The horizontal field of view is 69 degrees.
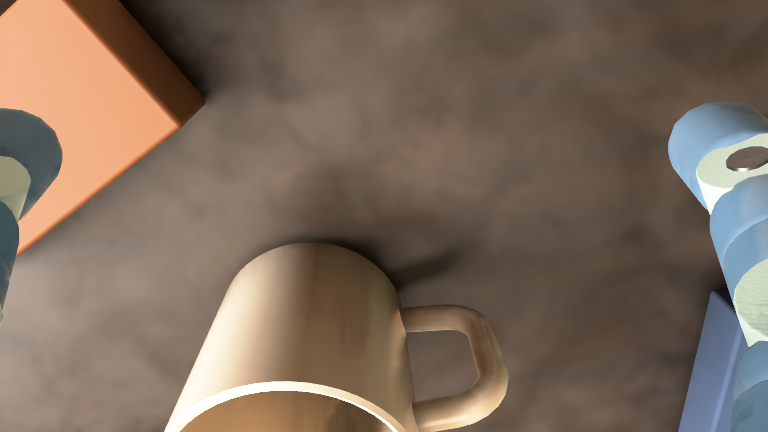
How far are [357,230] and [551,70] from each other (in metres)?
0.106

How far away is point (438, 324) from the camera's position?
239 mm

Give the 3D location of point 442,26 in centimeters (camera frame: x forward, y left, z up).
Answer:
(21.4, -2.3, 7.3)

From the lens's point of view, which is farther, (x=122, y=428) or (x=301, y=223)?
(x=122, y=428)

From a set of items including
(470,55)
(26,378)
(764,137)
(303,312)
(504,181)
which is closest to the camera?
(764,137)

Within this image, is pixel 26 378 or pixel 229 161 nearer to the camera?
pixel 229 161

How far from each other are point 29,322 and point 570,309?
0.860 ft

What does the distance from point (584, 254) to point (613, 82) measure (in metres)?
0.080

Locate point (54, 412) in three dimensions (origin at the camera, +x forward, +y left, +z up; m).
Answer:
(0.292, 0.173, -0.103)

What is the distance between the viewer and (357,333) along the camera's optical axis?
197mm

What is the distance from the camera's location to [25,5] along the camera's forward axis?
174 millimetres

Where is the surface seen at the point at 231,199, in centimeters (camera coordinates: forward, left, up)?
(24.3, 6.7, 0.7)

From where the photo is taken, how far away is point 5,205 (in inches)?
3.49

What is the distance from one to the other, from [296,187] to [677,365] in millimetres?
218

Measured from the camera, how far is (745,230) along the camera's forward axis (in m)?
0.082

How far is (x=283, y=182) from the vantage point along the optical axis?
0.240m

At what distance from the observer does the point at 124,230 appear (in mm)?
248

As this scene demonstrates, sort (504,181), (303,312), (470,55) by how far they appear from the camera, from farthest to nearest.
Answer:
(504,181) > (470,55) > (303,312)

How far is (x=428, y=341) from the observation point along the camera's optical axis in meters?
0.279

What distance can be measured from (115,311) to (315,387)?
0.147 meters

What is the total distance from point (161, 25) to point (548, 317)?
0.216 metres

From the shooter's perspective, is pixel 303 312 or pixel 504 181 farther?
pixel 504 181

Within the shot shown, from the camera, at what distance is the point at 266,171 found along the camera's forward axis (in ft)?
0.779
